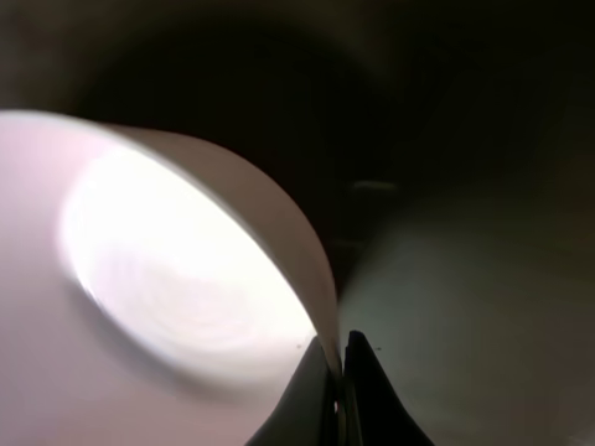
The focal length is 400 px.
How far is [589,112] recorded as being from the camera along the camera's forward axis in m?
0.10

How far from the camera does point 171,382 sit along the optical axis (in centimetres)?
14.9

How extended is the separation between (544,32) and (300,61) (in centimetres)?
6.2

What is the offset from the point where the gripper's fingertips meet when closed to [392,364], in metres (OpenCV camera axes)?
(0.025, 0.015, 0.043)

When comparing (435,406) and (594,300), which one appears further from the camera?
(435,406)

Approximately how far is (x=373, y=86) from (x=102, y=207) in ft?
0.30

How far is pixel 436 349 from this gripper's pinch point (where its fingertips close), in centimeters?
5.4

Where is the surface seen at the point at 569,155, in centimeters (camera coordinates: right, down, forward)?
(7.3, -1.8, 10.1)

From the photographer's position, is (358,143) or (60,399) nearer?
(358,143)

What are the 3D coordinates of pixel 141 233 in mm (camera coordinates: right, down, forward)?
(-49, 3, 132)

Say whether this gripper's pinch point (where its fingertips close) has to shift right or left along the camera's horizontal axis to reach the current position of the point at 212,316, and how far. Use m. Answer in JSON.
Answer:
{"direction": "left", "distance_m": 0.036}

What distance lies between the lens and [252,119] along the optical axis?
0.12 m

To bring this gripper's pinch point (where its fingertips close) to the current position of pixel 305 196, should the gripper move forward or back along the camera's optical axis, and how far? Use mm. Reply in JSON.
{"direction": "forward", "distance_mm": 27}

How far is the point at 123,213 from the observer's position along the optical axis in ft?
0.43

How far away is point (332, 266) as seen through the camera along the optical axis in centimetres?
12.8

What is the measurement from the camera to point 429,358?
13.3cm

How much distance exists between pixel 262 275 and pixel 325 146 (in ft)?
0.14

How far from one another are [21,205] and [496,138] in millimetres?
142

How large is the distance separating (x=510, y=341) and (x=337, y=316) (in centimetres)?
5.7

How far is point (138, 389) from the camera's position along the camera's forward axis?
14.7cm

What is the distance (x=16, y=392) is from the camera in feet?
0.44

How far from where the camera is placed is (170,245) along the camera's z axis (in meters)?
0.13

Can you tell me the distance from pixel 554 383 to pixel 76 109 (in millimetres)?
176

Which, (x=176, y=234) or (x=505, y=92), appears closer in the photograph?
(x=505, y=92)

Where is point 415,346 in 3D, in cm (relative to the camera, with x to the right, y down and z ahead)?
(4.0, 4.2, 13.3)
